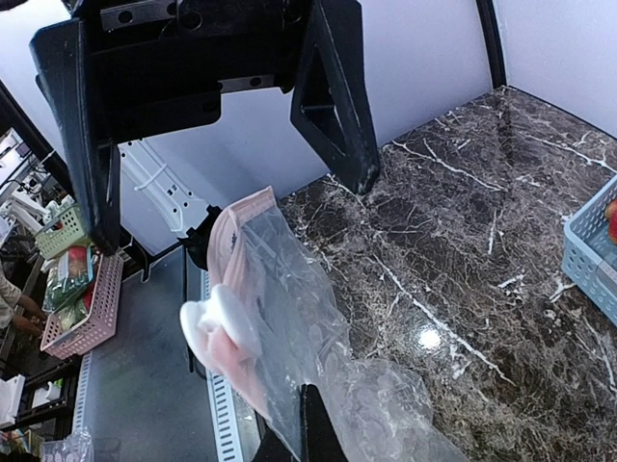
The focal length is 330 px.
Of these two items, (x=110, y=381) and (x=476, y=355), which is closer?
(x=476, y=355)

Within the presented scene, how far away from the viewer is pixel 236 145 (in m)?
0.65

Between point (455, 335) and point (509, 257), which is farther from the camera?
point (509, 257)

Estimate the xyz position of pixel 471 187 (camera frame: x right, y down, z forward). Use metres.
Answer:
(0.288, -0.074, 0.498)

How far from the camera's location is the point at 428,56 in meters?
0.63

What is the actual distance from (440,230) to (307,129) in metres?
0.39

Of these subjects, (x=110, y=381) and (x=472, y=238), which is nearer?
(x=472, y=238)

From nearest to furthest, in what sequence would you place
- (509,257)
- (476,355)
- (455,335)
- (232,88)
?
1. (232,88)
2. (476,355)
3. (455,335)
4. (509,257)

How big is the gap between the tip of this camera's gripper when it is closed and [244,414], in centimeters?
36.5

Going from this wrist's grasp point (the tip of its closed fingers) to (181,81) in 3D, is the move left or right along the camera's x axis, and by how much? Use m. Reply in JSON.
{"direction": "left", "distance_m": 0.052}

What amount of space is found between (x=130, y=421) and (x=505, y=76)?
1.11 meters

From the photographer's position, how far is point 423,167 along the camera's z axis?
58.2 centimetres

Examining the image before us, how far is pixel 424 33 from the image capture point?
597 mm

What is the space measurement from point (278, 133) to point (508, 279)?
50.7 cm

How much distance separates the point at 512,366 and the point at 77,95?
418 mm

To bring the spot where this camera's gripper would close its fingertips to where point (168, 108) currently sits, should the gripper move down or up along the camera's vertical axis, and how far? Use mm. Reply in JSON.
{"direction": "up", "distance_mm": 107}

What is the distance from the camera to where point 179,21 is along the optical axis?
99 millimetres

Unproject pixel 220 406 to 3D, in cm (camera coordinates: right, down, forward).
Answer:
(-11.3, 24.9, 41.5)

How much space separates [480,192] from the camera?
48.1 cm

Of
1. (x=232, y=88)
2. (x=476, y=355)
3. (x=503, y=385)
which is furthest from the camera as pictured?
(x=476, y=355)

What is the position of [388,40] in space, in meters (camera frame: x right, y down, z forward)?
(0.184, -0.398, 0.593)

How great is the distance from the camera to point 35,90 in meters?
0.47

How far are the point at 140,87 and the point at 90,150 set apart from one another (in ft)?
0.20

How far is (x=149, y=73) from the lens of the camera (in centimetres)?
12.0

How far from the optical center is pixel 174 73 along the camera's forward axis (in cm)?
12.5

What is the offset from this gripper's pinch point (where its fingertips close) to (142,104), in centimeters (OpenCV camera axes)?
(-6.9, -10.8, 3.3)

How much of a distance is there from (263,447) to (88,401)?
69.6 centimetres
